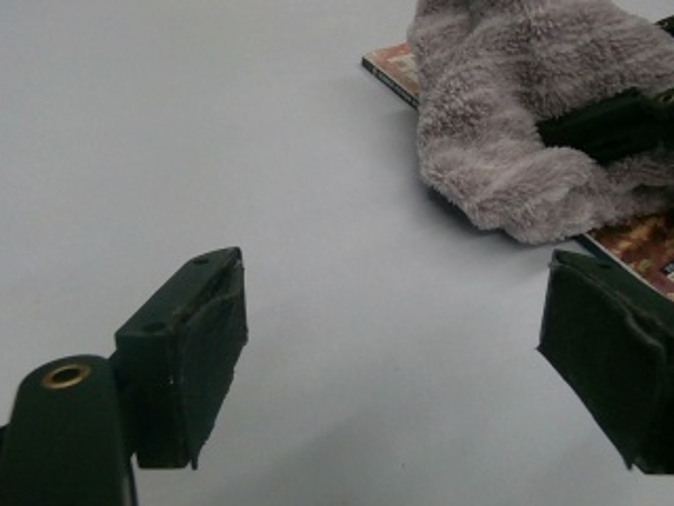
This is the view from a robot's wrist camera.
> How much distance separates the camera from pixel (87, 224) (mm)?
176 millimetres
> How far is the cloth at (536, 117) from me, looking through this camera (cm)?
18.5 centimetres
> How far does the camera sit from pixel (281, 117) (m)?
0.234 metres
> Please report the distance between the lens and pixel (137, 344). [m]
0.069 metres
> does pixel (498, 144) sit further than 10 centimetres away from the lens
yes
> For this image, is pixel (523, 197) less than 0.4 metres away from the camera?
yes
